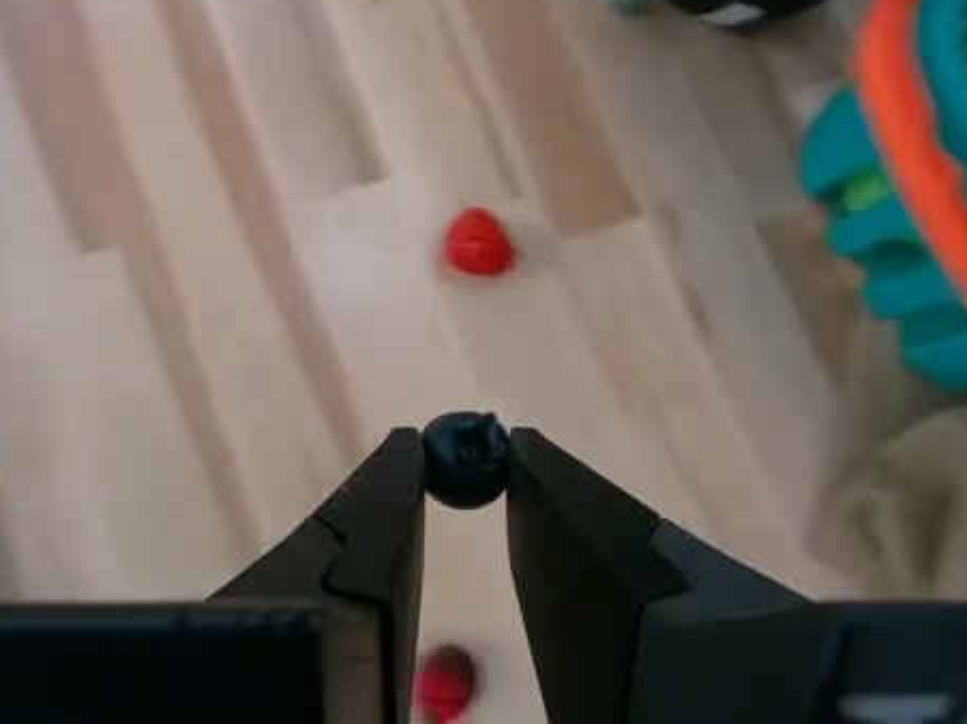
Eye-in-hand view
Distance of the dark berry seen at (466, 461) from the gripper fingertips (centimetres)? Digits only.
0.8
